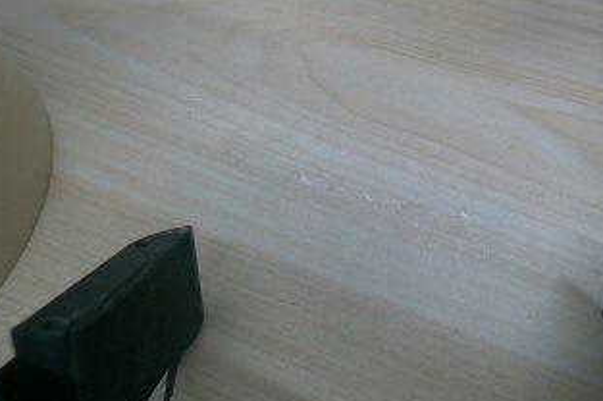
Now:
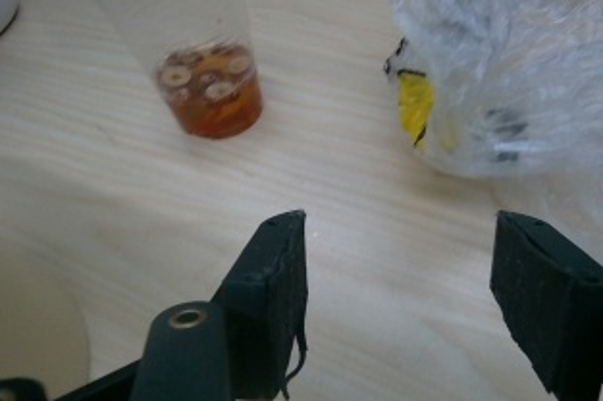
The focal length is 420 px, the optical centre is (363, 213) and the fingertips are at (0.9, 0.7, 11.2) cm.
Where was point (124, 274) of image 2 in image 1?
[98, 57]
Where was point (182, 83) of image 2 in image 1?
out of view
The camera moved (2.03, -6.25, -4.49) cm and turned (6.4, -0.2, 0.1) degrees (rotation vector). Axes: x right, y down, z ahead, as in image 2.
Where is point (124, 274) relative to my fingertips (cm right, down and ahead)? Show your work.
Match in image 1: (98, 57)
Lens distortion: small
With the camera's turn undone = (98, 57) rotated by (-6.4, 0.2, -0.1) degrees = (109, 109)
Shift in y = 109 − 274 = -165 px
Pixels from centre = 109 − 213 = -104 px
Depth = (focal length × move down − pixels from centre × move ahead) / shift = (420 × (-6.25) − (-104) × (-4.49)) / (-165) = (-2625 − 466.96) / (-165) = -3091.96 / (-165) = 18.7 cm
Right of the camera = (x − centre x) × depth / focal length = (124 − 363) × 18.7 / 420 = -10.6 cm
Down from the camera = (y − centre y) × depth / focal length = (274 − 213) × 18.7 / 420 = 2.7 cm
From the fingertips = (right, down, depth) − fingertips = (-10.6, 2.7, 18.7) − (0.9, 0.7, 11.2) = (-11.5, 2.0, 7.5) cm
Between the fingers? no
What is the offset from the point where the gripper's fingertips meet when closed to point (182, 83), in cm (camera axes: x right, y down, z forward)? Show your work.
Match in image 1: out of view, so can't triangulate
Depth by eye ≈ 19.6 cm
Right of the camera = (x − centre x) × depth / focal length = (182 − 363) × 19.6 / 420 = -8.4 cm
Down from the camera = (y − centre y) × depth / focal length = (83 − 213) × 19.6 / 420 = -6.1 cm
From the fingertips = (right, down, depth) − fingertips = (-8.4, -6.1, 19.6) − (0.9, 0.7, 11.2) = (-9.3, -6.8, 8.4) cm
Between the fingers? no
